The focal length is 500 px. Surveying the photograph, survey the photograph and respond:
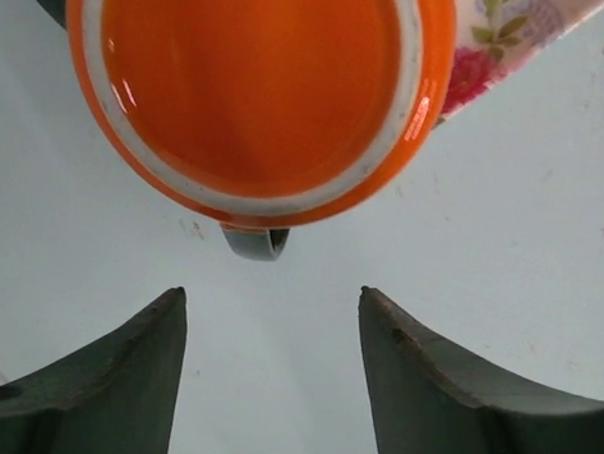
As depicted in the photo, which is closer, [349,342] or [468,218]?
[468,218]

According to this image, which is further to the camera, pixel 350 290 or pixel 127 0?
pixel 350 290

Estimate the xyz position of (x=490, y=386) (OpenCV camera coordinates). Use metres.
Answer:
(0.029, 0.025, 0.078)

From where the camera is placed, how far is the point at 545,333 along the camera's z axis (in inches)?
9.04

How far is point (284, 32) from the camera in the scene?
0.329 ft

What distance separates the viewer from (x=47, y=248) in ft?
0.808

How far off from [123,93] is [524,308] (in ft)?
0.630

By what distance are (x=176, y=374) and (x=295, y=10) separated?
0.314 ft

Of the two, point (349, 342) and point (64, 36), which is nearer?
point (64, 36)

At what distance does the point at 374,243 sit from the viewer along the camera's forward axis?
219mm

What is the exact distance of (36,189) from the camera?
9.03 inches

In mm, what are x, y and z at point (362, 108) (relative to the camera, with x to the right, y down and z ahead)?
(12, -24, 104)

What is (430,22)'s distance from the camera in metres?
0.094

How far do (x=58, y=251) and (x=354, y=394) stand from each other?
17.1 cm

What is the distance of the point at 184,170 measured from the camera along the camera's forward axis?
0.380 feet

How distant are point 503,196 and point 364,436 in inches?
6.32

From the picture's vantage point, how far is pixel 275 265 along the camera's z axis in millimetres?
232
